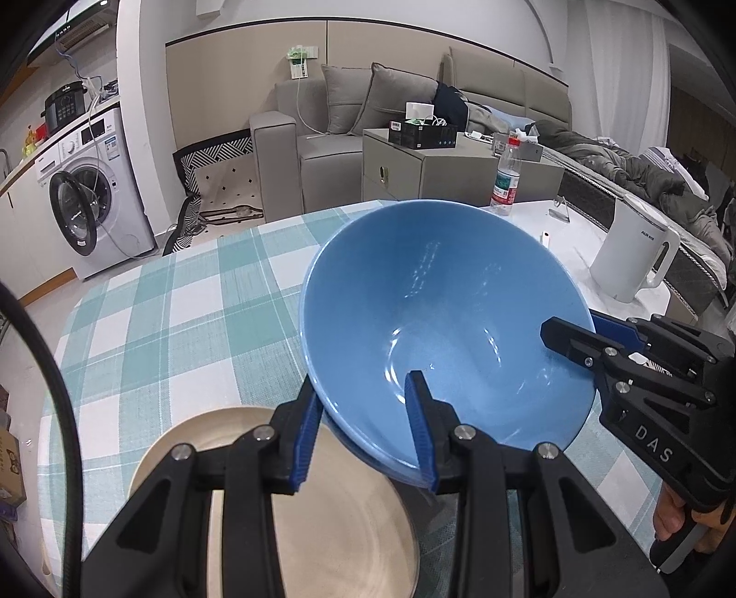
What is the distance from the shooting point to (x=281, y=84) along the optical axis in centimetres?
125.3

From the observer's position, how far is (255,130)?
908 mm

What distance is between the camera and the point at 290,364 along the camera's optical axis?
0.851 feet

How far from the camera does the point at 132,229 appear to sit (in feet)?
3.505

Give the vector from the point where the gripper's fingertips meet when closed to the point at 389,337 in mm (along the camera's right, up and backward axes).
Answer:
(17, 12, -64)

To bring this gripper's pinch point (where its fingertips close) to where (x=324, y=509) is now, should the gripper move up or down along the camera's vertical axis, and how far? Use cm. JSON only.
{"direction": "down", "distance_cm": 10.6}

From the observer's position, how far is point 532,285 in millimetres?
171

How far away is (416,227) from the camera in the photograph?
0.185m

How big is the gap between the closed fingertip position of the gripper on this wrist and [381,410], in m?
0.036

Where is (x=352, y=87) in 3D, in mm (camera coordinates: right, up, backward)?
(-77, 1248, -1260)

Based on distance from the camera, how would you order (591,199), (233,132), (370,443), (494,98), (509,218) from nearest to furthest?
(370,443), (509,218), (591,199), (233,132), (494,98)

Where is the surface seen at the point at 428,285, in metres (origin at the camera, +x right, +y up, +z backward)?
(0.047, 0.015, -0.203)

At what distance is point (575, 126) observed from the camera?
210.3cm

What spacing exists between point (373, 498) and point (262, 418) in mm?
96

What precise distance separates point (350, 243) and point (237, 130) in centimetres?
187.4

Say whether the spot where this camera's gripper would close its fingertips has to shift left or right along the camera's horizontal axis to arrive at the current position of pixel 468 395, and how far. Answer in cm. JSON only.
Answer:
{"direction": "right", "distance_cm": 7.1}

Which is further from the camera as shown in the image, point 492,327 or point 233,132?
point 233,132

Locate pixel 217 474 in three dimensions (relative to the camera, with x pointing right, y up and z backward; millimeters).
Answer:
(-42, -48, -62)

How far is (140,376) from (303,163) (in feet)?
3.625

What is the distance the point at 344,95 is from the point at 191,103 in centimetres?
98.4

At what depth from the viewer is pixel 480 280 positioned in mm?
195

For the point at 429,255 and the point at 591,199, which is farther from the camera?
the point at 591,199

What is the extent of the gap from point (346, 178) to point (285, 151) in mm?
316

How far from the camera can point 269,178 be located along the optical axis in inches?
42.56

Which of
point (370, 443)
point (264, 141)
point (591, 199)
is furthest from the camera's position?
point (591, 199)

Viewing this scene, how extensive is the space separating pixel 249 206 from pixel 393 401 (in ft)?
5.378

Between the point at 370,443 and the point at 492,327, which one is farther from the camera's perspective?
the point at 492,327
